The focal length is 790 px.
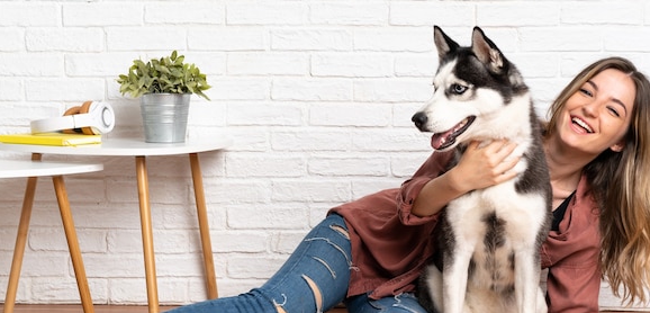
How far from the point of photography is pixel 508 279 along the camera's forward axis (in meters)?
1.92

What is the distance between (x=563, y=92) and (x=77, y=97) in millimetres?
1591

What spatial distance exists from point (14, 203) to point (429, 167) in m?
1.48

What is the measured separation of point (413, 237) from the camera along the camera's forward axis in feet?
7.26

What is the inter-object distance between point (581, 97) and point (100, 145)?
1367 mm

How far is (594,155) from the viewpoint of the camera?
2101mm

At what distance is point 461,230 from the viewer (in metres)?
1.86

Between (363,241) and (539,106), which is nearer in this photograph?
(363,241)

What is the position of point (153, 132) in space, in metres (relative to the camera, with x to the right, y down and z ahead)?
(-0.53, -0.07, 2.44)

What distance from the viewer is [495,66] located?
176 centimetres

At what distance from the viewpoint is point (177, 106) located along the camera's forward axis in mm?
2427

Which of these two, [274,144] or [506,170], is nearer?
[506,170]

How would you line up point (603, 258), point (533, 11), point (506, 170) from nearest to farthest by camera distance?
point (506, 170)
point (603, 258)
point (533, 11)

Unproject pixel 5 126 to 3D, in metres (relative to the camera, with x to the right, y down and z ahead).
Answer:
(-1.09, -0.10, 2.71)

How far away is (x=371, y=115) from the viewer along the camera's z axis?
2.64m

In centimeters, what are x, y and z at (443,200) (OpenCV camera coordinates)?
(29, 11, 190)

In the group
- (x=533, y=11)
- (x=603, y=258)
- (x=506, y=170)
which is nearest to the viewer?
(x=506, y=170)

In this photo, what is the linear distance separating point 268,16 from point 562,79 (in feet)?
3.24

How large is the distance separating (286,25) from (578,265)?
1.20 m

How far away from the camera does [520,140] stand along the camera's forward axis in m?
1.84

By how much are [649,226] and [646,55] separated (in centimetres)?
70

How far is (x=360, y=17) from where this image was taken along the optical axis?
8.55ft

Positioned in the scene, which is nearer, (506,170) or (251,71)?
(506,170)
